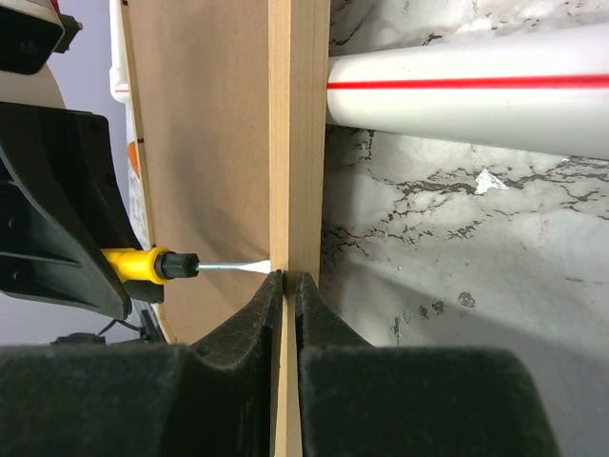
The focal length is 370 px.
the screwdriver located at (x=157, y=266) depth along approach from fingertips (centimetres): 2.4
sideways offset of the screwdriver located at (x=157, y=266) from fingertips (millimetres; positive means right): -68
